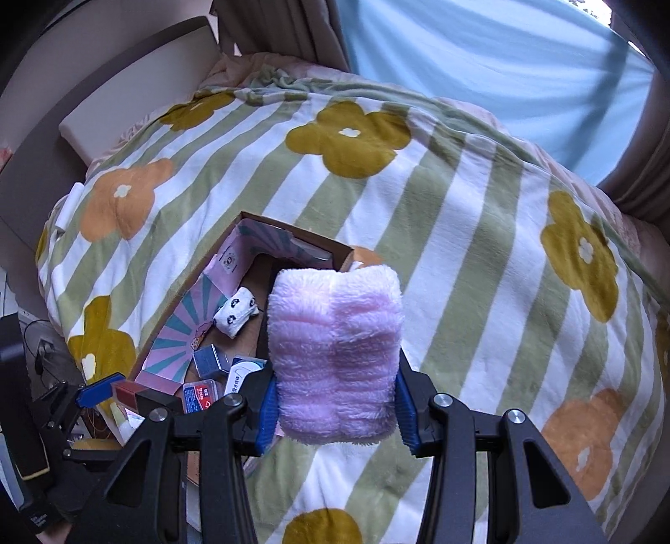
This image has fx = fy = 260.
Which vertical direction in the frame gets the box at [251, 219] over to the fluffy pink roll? Down
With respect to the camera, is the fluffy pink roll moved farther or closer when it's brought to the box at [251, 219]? Farther
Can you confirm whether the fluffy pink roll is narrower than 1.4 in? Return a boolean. False
